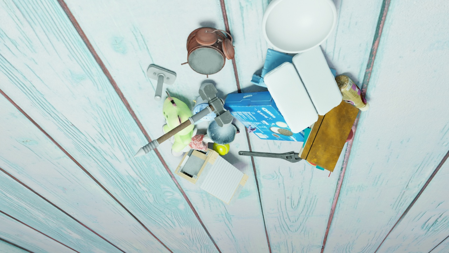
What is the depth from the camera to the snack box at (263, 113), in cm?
105.9
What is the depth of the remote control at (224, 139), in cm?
123.3
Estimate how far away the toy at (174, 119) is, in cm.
109.7
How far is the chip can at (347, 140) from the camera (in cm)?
121.9
